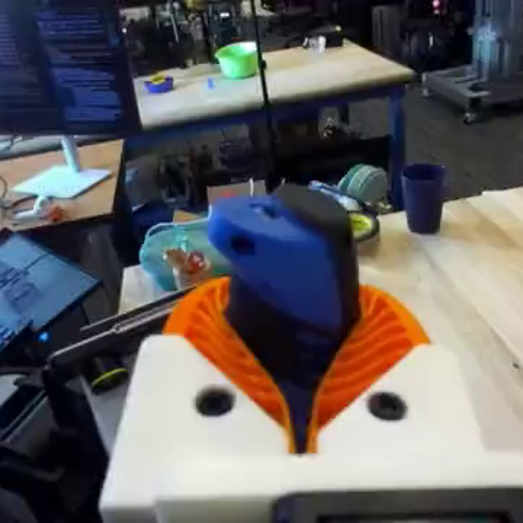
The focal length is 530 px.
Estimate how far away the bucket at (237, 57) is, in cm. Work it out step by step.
Actual size ≈ 17.4 cm
Edge pixels: (219, 63), (257, 57)
Apparent size = √((257 − 219)² + (63 − 57)²) = 38 px
Distance from the camera = focal length × actual size / apparent size = 530 × 17.4 / 38 = 242.7 cm
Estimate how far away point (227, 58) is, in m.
2.441
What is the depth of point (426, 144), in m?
3.449
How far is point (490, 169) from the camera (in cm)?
304.6
